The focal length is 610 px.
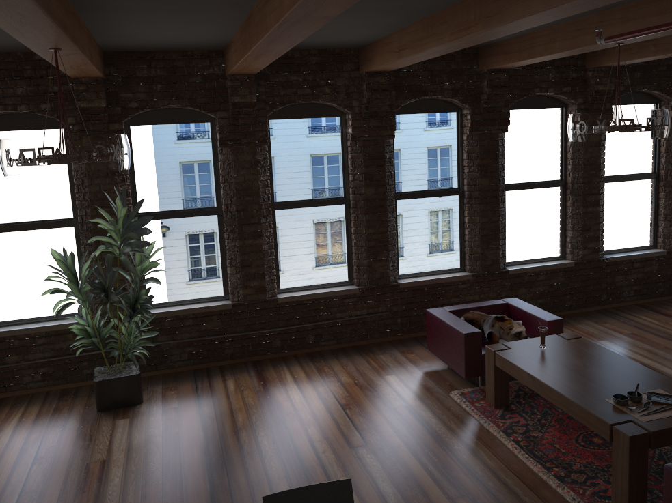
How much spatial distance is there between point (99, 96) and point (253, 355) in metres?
3.19

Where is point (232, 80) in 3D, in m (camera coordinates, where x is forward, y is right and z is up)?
(6.07, -1.05, 1.74)

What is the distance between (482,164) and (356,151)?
1596mm

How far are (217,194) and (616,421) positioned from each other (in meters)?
4.45

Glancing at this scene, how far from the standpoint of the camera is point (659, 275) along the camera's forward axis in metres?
8.27

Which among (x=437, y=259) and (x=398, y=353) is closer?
(x=398, y=353)

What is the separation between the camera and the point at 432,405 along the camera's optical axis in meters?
5.57

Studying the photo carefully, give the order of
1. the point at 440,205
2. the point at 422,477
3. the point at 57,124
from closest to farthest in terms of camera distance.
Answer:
the point at 422,477 → the point at 57,124 → the point at 440,205

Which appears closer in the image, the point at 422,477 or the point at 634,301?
the point at 422,477

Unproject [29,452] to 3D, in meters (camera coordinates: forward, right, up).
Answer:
(5.09, -2.53, -1.66)

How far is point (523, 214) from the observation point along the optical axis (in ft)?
25.3

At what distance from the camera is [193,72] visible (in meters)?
6.12

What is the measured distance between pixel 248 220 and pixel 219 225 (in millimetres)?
345

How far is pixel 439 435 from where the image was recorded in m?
5.03

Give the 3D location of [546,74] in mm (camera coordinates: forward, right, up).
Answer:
(7235, 2550, 2144)

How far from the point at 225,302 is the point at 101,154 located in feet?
10.4

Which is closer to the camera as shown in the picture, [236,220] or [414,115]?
[236,220]

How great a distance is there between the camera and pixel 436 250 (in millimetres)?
7468

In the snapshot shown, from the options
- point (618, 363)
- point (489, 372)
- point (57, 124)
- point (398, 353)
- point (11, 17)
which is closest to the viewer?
point (11, 17)

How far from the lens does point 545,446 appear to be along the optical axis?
15.6 feet

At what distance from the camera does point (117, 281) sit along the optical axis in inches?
225

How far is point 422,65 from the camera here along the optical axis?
6.78m

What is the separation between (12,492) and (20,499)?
0.48 feet
